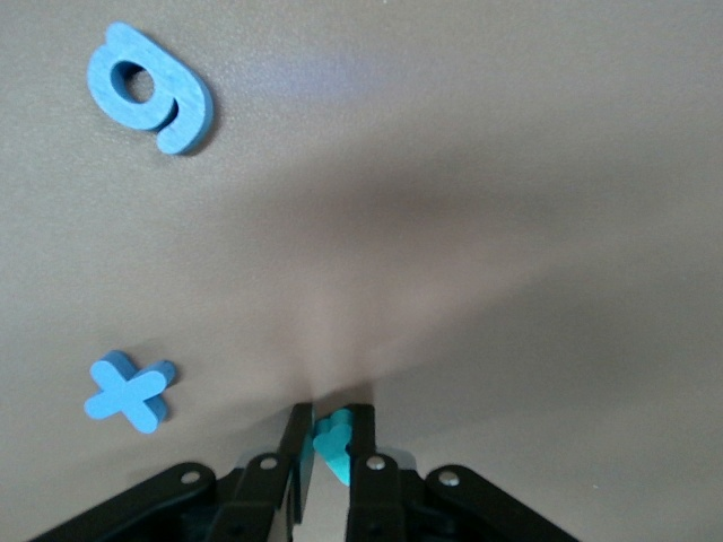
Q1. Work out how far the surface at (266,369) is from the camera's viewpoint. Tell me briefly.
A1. About 153 mm from the camera.

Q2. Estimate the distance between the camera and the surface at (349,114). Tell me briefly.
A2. I'd say 132 mm.

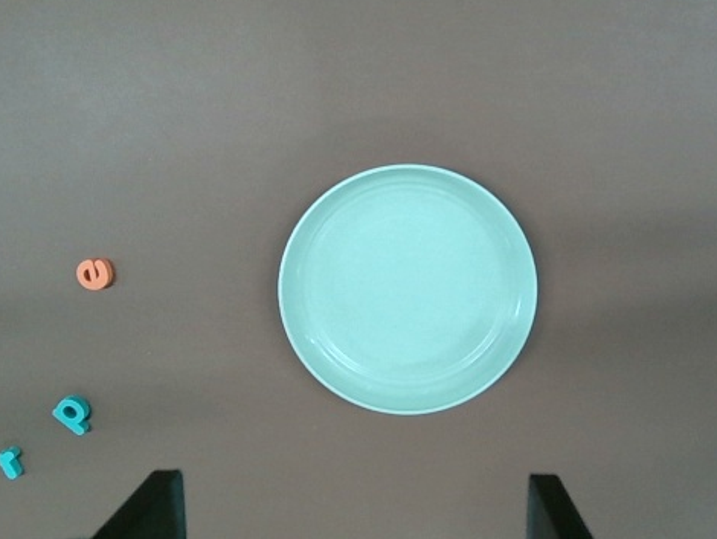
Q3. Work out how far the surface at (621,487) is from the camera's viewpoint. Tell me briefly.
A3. About 499 mm from the camera.

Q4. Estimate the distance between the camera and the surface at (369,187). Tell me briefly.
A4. I'd say 447 mm.

